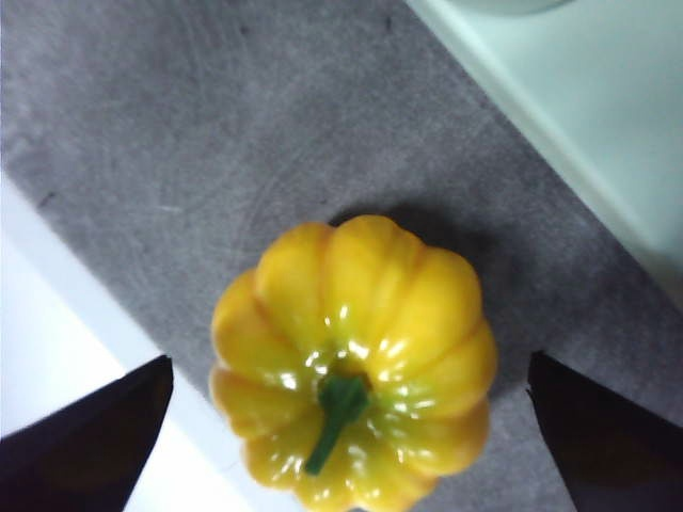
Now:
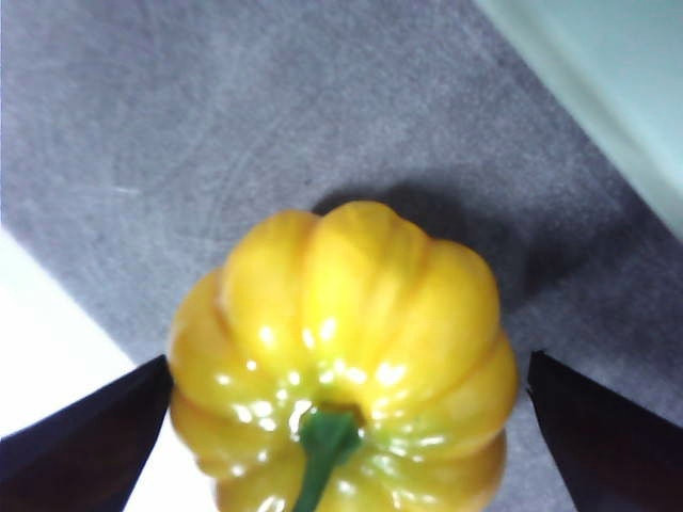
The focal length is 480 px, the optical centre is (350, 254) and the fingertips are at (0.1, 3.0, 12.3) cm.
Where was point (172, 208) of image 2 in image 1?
[209, 224]
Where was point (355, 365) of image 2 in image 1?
[364, 340]
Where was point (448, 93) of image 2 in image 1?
[440, 129]
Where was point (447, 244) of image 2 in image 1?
[438, 249]
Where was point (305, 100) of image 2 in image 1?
[323, 135]
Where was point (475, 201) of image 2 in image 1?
[464, 217]
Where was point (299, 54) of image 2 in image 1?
[319, 98]
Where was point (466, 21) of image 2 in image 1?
[454, 73]
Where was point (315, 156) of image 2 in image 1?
[330, 180]
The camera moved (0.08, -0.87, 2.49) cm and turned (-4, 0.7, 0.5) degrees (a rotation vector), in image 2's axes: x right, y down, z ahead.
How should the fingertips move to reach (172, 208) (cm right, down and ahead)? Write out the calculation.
Match in image 1: (209, 224)
Lens distortion: small
Without the rotation = (209, 224) rotated by (4, -0.7, -0.5) degrees = (201, 191)
Parallax in x = 201 - 172 = 29 px
Pixels from centre = 201 - 350 = -149 px
Depth = (focal length * move right - pixels from centre * move ahead) / parallax = (480 * 0.08 - (-149) * 2.49) / 29 = (38.4 - (-371.01)) / 29 = 409.41 / 29 = 14.1 cm
Right of the camera = (x - centre x) * depth / focal length = (172 - 350) * 14.1 / 480 = -5.2 cm
Down from the camera = (y - centre y) * depth / focal length = (208 - 254) * 14.1 / 480 = -1.4 cm
From the fingertips = (right, down, depth) - fingertips = (-5.2, -1.4, 14.1) - (0.1, 3.0, 12.3) = (-5.3, -4.4, 1.8) cm
Between the fingers? no
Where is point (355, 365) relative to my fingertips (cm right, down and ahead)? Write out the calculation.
Match in image 1: (364, 340)
Lens distortion: small
Without the rotation = (364, 340) rotated by (4, -0.7, -0.5) degrees = (359, 306)
Parallax in y = 306 - 365 = -59 px
Pixels from centre = 306 - 254 = 52 px
Depth = (focal length * move down - pixels from centre * move ahead) / parallax = (480 * (-0.87) - 52 * 2.49) / (-59) = (-417.6 - 129.48) / (-59) = -547.08 / (-59) = 9.3 cm
Right of the camera = (x - centre x) * depth / focal length = (355 - 350) * 9.3 / 480 = 0.1 cm
Down from the camera = (y - centre y) * depth / focal length = (365 - 254) * 9.3 / 480 = 2.2 cm
From the fingertips = (right, down, depth) - fingertips = (0.1, 2.2, 9.3) - (0.1, 3.0, 12.3) = (0.0, -0.8, -3.0) cm
Between the fingers? no
